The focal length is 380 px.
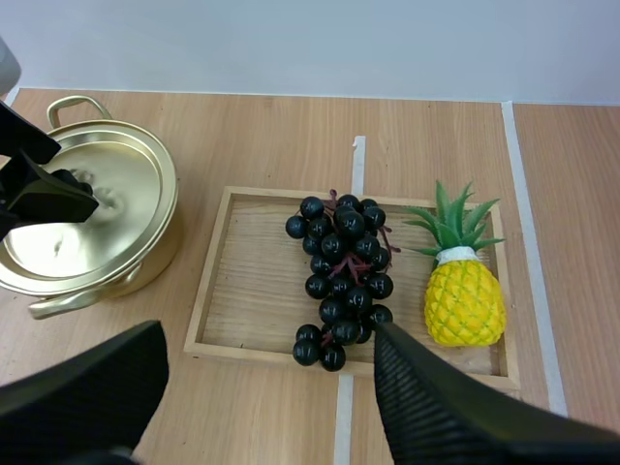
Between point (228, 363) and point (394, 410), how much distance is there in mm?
254

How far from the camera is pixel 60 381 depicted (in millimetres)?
73

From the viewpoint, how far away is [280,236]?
0.362 metres

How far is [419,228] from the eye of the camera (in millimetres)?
357

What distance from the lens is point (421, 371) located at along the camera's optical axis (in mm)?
81

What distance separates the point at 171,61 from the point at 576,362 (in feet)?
1.634

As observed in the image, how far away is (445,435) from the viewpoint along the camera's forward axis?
6.8 centimetres

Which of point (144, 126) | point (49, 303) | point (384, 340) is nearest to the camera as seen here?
point (384, 340)

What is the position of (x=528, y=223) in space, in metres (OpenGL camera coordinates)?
(0.208, 0.012, -0.361)

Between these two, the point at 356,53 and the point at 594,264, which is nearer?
the point at 594,264

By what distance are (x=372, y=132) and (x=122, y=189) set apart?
262mm

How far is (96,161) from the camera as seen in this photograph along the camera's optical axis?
0.335 metres

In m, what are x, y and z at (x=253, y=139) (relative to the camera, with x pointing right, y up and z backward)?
(-0.068, 0.110, -0.429)

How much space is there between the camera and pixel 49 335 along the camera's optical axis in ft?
1.122

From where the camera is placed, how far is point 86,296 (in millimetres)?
263

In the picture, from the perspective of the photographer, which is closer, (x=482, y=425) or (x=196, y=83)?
(x=482, y=425)

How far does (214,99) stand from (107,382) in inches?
16.97

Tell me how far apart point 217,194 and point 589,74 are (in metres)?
0.405

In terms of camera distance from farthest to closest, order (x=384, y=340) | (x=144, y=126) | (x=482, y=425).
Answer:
(x=144, y=126) → (x=384, y=340) → (x=482, y=425)

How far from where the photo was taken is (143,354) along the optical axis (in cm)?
10.3

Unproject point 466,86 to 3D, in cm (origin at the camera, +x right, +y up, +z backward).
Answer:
(17.0, 16.5, -41.5)

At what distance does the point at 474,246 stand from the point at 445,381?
0.244 m

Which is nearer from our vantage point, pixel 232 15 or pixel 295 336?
pixel 295 336
